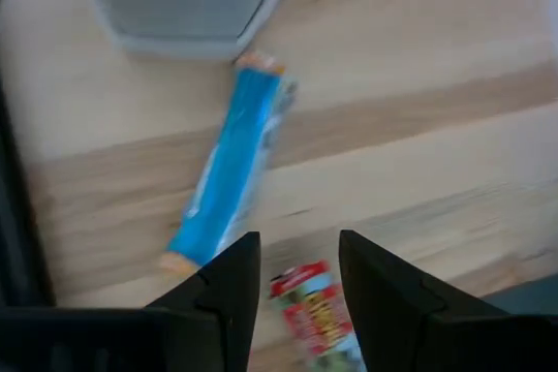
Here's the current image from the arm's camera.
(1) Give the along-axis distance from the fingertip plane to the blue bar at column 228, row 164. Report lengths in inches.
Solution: Roughly 4 inches
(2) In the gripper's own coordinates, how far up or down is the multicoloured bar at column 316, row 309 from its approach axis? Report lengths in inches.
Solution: Down: 3 inches
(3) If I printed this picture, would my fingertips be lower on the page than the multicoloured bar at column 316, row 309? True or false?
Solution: False
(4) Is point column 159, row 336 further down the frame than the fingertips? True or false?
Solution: True
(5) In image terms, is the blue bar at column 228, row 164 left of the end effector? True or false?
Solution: True
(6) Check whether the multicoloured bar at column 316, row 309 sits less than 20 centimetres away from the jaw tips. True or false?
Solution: True
